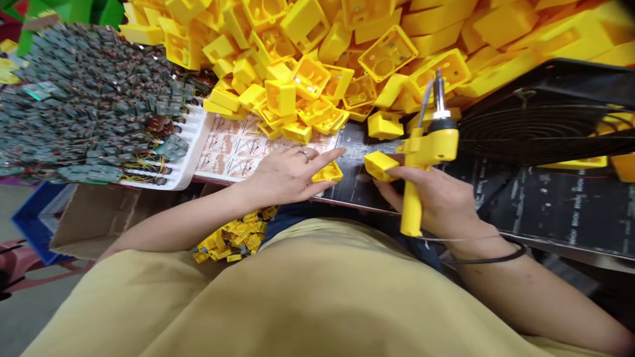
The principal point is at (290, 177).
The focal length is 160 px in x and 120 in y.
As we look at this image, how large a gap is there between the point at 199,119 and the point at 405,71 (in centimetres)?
33.4

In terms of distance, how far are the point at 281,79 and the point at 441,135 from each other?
200mm

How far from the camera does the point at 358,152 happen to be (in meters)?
0.258

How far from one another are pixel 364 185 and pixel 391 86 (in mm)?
174

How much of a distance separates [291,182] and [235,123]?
22.3 cm

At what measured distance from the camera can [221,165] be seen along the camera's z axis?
0.301m

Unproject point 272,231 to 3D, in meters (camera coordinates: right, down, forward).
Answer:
(-0.048, 0.188, 0.416)

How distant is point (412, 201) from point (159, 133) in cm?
40.6

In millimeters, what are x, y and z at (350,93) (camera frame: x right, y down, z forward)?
(87, -165, 233)

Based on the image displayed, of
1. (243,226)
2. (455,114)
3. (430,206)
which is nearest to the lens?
(430,206)

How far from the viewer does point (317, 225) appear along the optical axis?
32.9cm

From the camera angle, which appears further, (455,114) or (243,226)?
(243,226)

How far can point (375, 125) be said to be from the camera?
0.229 m

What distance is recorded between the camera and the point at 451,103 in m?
0.206

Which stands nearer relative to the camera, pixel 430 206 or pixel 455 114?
pixel 430 206

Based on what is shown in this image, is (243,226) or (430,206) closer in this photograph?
(430,206)

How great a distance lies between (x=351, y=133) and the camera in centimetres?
26.5

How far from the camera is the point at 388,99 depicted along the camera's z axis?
203 millimetres

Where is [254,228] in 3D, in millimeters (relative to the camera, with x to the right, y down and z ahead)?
(-115, 212, 495)

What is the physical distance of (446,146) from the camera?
0.140 meters

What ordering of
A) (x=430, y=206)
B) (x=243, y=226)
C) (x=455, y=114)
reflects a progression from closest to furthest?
1. (x=430, y=206)
2. (x=455, y=114)
3. (x=243, y=226)

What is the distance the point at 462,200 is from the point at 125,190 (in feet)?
3.518

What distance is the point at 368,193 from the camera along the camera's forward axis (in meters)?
0.245
